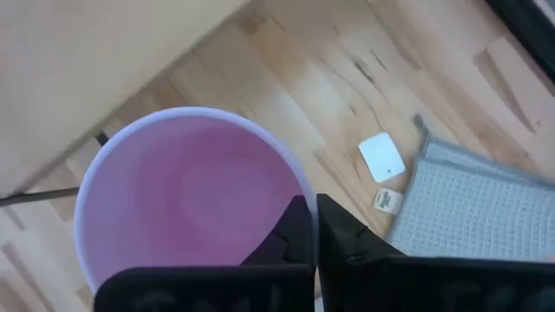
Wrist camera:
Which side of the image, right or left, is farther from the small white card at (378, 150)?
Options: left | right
left
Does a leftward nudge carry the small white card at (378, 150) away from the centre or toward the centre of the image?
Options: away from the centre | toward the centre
toward the centre
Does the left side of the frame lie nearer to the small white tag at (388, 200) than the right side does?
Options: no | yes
no
